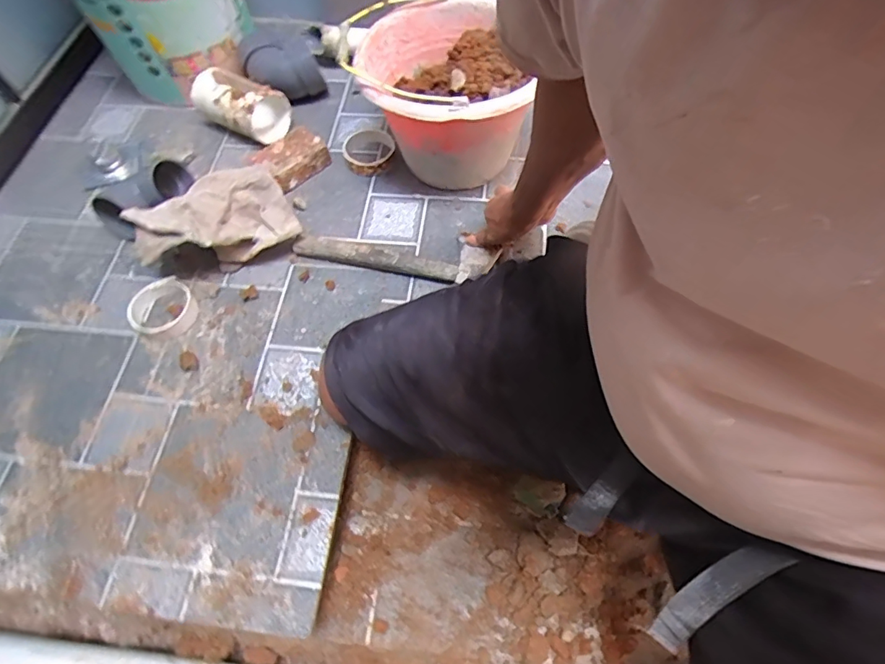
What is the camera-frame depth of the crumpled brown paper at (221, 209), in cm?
75.7
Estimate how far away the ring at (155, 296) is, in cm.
75.3
